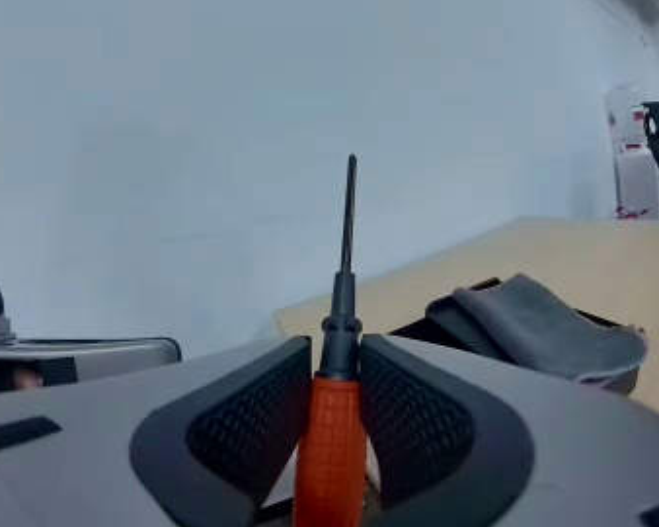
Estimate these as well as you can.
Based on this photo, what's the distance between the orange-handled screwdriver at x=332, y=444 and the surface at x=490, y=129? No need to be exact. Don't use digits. One thousand eighty-seven millimetres.
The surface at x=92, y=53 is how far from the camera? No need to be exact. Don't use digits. Four hundred fifty-seven millimetres.
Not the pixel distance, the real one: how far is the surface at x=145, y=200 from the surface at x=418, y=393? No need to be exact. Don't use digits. Six hundred seventy-eight millimetres.
